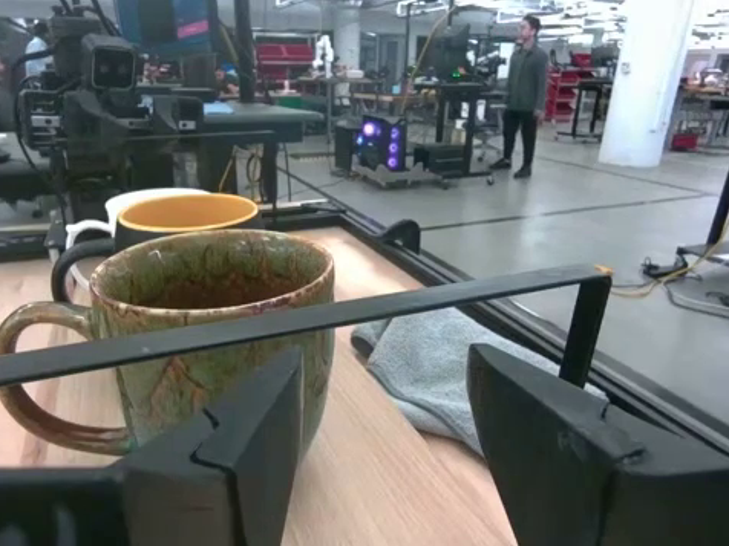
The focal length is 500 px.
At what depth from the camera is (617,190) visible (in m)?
4.821

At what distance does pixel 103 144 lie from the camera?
0.491m

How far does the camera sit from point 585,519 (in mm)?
66

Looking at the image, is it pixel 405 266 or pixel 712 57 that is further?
pixel 712 57

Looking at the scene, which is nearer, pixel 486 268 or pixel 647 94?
pixel 486 268

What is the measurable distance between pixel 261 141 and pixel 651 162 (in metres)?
5.136

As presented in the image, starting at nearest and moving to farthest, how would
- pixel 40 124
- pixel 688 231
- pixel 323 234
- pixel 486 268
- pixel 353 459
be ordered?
pixel 353 459
pixel 40 124
pixel 323 234
pixel 486 268
pixel 688 231

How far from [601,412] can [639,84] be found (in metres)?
5.766

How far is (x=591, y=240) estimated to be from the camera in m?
3.549

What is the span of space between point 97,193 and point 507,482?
69.6 cm

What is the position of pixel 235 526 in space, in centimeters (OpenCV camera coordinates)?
(-1.6, 3.1, 5.9)

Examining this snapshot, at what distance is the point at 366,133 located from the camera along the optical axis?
4915 mm

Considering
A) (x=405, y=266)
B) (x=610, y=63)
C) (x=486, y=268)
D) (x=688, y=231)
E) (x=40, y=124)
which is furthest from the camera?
(x=610, y=63)

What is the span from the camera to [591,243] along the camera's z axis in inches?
137.10

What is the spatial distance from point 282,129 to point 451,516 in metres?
1.065

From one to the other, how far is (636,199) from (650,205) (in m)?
0.162

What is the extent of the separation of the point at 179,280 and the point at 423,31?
5.504 meters

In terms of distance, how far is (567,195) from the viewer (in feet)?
15.314

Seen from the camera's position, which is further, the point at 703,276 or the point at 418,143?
the point at 418,143

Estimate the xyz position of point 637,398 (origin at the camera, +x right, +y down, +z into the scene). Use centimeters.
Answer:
(20.3, 9.4, 37.8)

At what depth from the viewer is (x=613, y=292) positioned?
2.873m

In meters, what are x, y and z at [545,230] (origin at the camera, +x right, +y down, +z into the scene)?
(1.330, -0.316, 3.735)

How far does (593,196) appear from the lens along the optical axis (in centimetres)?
463.1
